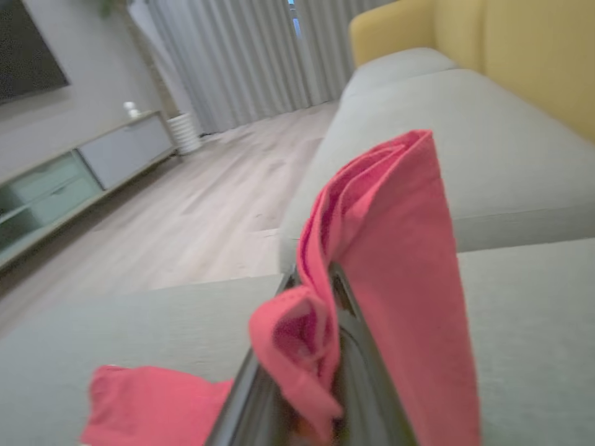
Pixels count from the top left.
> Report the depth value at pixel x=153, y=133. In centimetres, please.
270.5 centimetres.
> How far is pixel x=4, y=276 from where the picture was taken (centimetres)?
184.9 centimetres.
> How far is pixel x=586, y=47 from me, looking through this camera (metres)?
0.534 metres.
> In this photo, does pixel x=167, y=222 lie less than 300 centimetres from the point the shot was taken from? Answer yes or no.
Yes.
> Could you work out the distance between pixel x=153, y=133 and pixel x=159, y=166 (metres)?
0.537 metres.
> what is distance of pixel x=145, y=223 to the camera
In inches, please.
73.1 inches.
